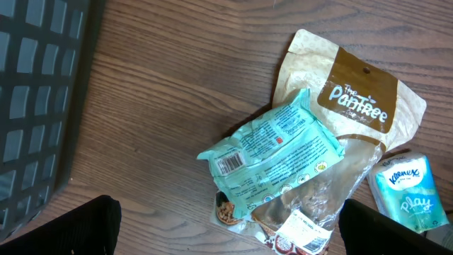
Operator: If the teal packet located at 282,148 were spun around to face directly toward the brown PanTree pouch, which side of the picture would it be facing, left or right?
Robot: Right.
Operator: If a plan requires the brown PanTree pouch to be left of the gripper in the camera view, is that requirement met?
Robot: No.
